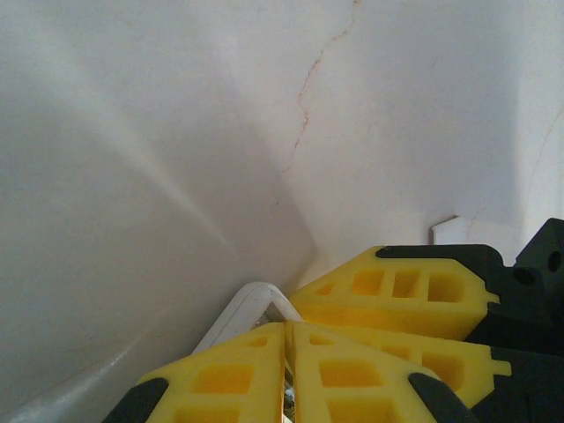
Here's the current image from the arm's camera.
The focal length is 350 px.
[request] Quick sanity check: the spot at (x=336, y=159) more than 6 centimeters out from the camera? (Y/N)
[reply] Y.
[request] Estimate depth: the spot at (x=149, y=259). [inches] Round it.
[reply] 4 inches.
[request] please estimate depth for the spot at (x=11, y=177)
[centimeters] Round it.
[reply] 7 centimeters.
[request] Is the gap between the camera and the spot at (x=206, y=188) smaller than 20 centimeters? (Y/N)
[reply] Y.
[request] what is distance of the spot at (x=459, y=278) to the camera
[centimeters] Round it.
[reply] 11 centimeters.
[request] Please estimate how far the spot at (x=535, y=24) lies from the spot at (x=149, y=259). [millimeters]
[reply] 311 millimeters.
